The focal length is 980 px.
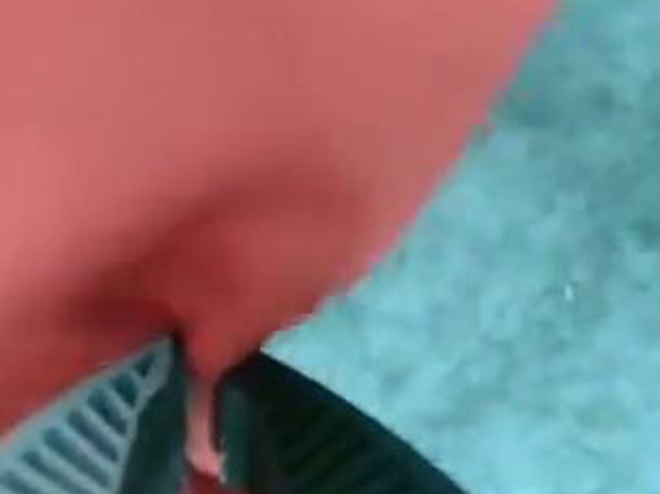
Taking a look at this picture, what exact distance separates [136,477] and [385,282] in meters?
0.059

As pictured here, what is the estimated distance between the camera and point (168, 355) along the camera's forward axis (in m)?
0.124

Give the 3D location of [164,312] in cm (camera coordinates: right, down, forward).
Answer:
(-2.4, 1.0, 14.2)

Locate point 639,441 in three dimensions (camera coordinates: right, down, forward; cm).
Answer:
(4.8, 3.0, 15.9)

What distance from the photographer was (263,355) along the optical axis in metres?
0.132

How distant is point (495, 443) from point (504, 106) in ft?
0.178

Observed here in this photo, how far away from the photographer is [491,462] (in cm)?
16.0

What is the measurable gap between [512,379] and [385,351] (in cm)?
2.0

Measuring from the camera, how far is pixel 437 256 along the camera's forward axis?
15.0cm

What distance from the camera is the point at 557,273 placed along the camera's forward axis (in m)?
0.151

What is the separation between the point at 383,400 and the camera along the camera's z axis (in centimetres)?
15.8

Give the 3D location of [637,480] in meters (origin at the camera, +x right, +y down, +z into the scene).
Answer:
(0.048, 0.037, 0.161)

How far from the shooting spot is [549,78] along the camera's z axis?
0.141m

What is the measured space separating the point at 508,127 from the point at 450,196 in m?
0.013

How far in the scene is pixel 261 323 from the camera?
0.142 meters

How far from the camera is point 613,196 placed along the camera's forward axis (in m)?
0.147

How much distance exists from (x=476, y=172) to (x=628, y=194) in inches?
0.88

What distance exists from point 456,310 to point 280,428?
0.048 metres
